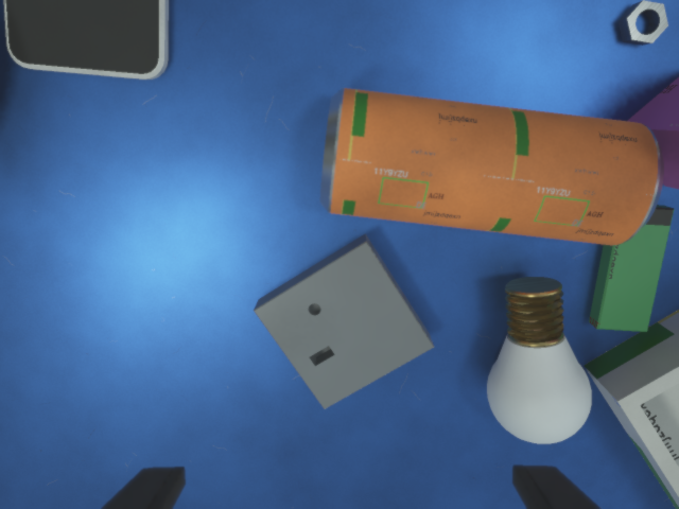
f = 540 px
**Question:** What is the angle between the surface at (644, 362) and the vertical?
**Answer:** 0°

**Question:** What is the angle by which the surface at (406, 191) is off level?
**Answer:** 23°

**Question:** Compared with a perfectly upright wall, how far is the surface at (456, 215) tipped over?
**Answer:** 44°

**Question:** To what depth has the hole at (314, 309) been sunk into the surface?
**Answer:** 0.5 cm

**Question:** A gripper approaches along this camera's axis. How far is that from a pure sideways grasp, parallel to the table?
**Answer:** 75°

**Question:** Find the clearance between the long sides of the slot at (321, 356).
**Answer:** 0.6 cm

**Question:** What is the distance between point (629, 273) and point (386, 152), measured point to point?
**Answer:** 14.3 cm

